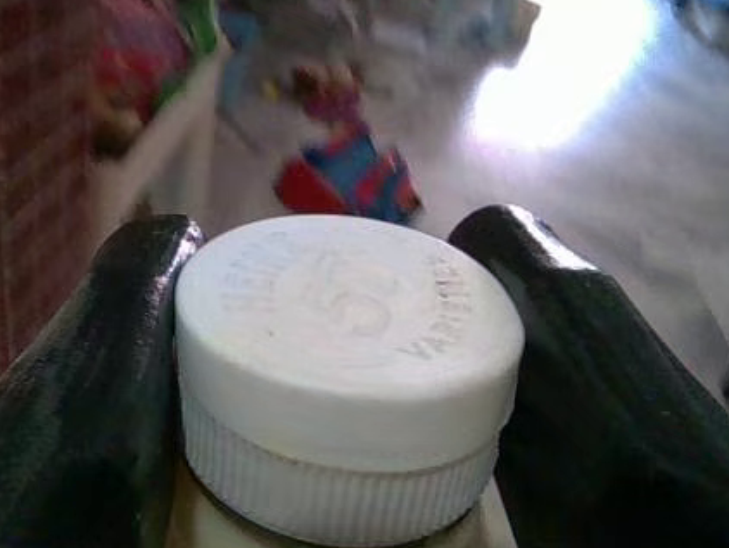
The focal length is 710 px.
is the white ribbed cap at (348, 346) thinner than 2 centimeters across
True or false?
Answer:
false
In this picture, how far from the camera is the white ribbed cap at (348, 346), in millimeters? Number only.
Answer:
66
